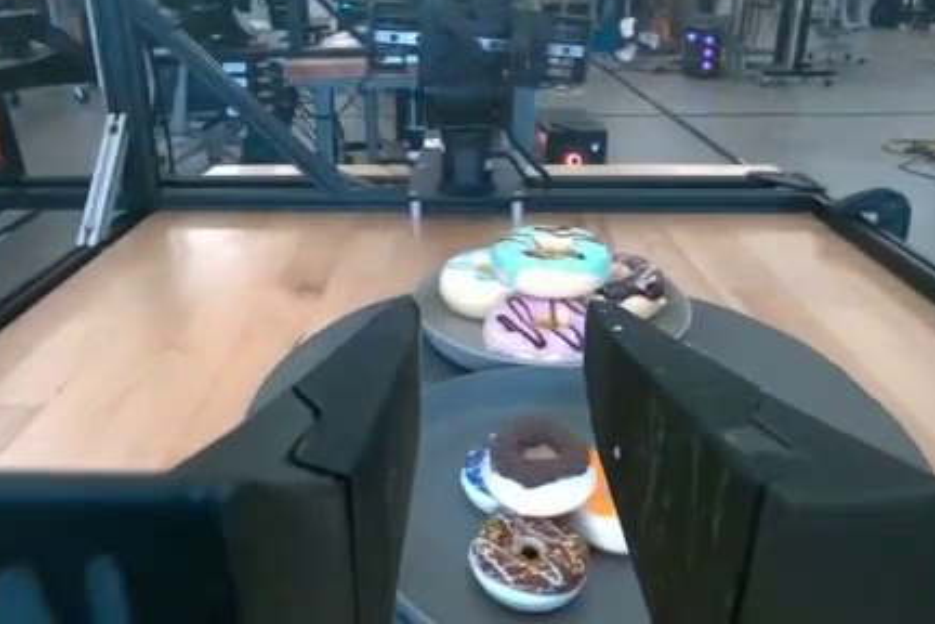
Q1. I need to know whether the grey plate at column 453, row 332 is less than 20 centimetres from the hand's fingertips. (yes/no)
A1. no

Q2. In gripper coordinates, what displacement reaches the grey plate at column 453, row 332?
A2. right by 0.6 centimetres, down by 17.7 centimetres, forward by 33.2 centimetres

